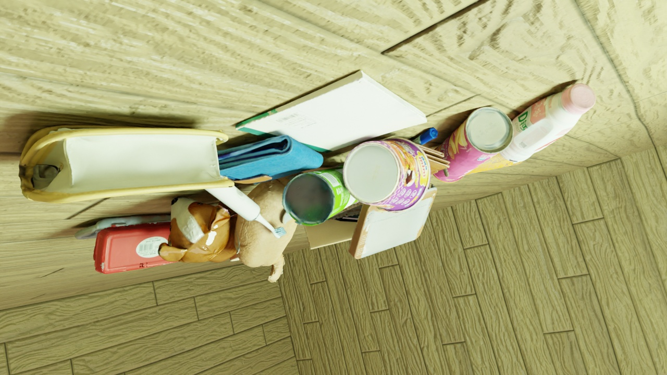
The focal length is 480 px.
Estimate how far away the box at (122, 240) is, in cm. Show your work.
Opposite edges: (75, 236), (170, 223)
Actual size across the view ≈ 17.2 cm
Apparent size = √((170 - 75)² + (236 - 223)²) = 96 px
Depth = focal length · actual size / apparent size = 480 · 17.2 / 96 = 86.0 cm
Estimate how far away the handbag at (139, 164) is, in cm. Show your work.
Opposite edges: (20, 183), (233, 183)
Actual size across the view ≈ 20.3 cm
Apparent size = 233 - 20 = 213 px
Depth = focal length · actual size / apparent size = 480 · 20.3 / 213 = 45.7 cm
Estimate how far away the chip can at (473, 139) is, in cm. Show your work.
Opposite edges: (504, 113), (439, 179)
Actual size across the view ≈ 14.9 cm
Apparent size = √((504 - 439)² + (179 - 113)²) = 93 px
Depth = focal length · actual size / apparent size = 480 · 14.9 / 93 = 76.9 cm
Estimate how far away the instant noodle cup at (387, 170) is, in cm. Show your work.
Opposite edges: (342, 174), (431, 174)
Actual size across the view ≈ 12.5 cm
Apparent size = 431 - 342 = 89 px
Depth = focal length · actual size / apparent size = 480 · 12.5 / 89 = 67.4 cm
